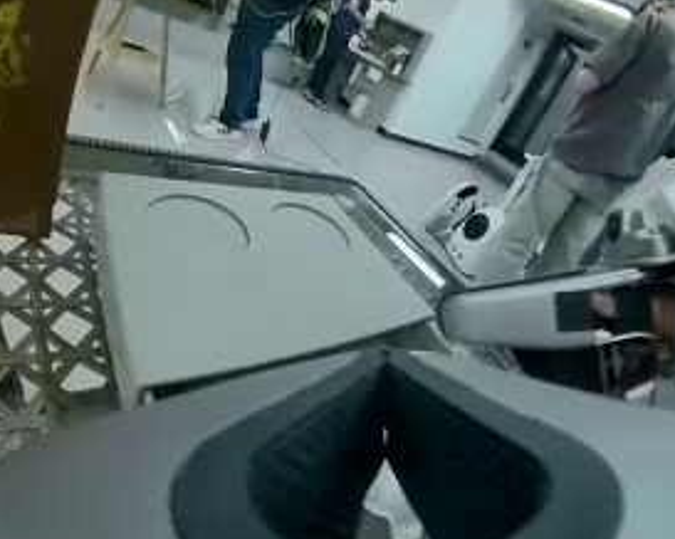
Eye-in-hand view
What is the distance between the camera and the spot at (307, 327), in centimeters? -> 25.5 cm
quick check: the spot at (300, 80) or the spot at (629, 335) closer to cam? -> The spot at (629, 335)
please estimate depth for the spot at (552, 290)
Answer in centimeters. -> 16.8 cm
